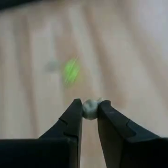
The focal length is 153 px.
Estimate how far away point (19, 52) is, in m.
0.279
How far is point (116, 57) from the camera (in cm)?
25.0
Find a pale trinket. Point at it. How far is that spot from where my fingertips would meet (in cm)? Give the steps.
Where the fingertips would meet: at (93, 109), depth ≈ 10.9 cm
Pale trinket: at (91, 108), depth ≈ 10.4 cm
Ahead = object depth − fingertip depth = 10.4 − 10.9 = -0.5 cm
Right of the fingertips ≈ -0.2 cm
Down from the fingertips ≈ -0.1 cm
Straight-line distance = √(ahead² + right² + down²) = √((-0.5)² + (-0.2)² + (-0.1)²) = 0.5 cm
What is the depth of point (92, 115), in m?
0.104
